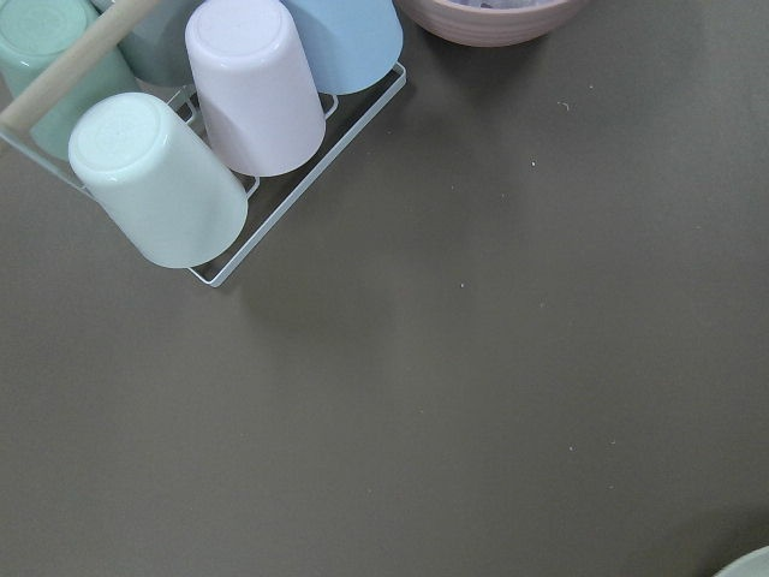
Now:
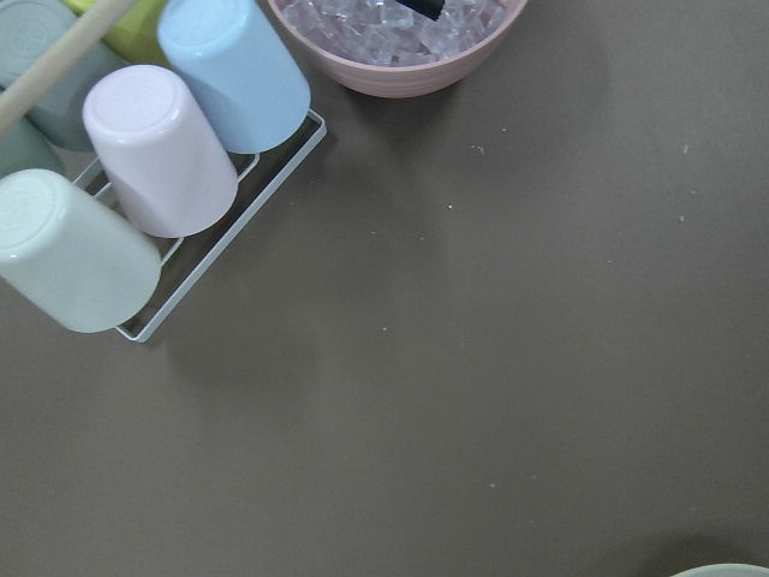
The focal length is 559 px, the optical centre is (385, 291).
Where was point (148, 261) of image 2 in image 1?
[236, 199]
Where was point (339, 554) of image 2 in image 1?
[406, 508]
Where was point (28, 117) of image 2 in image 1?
[121, 43]
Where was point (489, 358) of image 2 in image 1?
[567, 321]
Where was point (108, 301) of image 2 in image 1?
[198, 235]
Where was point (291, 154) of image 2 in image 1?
[370, 103]
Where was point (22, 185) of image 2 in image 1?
[126, 107]
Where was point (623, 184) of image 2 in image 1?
[715, 148]
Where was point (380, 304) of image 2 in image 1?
[456, 260]
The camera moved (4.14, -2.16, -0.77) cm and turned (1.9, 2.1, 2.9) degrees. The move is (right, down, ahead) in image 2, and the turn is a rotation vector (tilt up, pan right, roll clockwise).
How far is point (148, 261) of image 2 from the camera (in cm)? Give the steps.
Same point in image 1: (236, 199)
Lens distortion: small
With the camera's turn undone = (236, 199) rotated by (-1.9, -2.1, -2.9) degrees = (211, 225)
Disparity in x = 211 − 148 = 63 px
Pixels from centre = 211 − 385 = -174 px
Depth = (focal length × move right − pixels from centre × move ahead) ÷ disparity = (559 × 4.14 − (-174) × (-0.77)) ÷ 63 = (2314.26 − 133.98) ÷ 63 = 2180.28 ÷ 63 = 34.6 cm
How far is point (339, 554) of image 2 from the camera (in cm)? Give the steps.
Same point in image 1: (406, 508)
Lens distortion: small
With the camera's turn undone = (406, 508) rotated by (-1.9, -2.1, -2.9) degrees = (397, 529)
Disparity in x = 397 − 339 = 58 px
Pixels from centre = 397 − 385 = 12 px
Depth = (focal length × move right − pixels from centre × move ahead) ÷ disparity = (559 × 4.14 − 12 × (-0.77)) ÷ 58 = (2314.26 − (-9.24)) ÷ 58 = 2323.5 ÷ 58 = 40.1 cm
